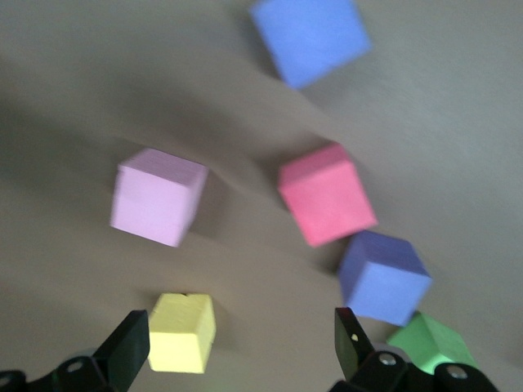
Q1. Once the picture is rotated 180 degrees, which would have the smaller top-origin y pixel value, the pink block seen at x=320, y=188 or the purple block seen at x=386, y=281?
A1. The purple block

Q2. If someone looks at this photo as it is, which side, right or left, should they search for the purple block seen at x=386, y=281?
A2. Right

